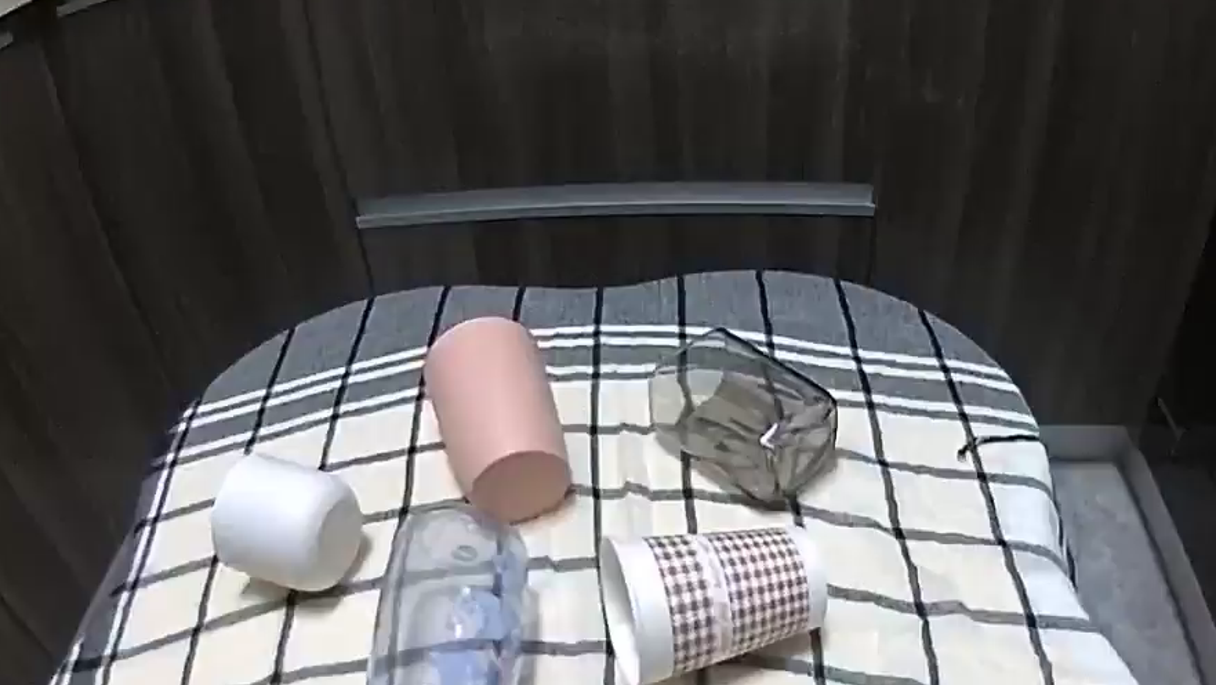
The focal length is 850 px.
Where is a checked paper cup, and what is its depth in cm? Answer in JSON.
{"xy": [686, 600], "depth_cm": 35.3}
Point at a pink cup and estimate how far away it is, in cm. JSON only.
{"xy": [486, 381], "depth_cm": 45.9}
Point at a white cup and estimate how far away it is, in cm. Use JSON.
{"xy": [287, 525], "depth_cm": 39.3}
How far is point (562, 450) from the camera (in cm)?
44.9
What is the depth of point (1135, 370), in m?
0.996
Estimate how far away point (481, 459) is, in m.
0.435
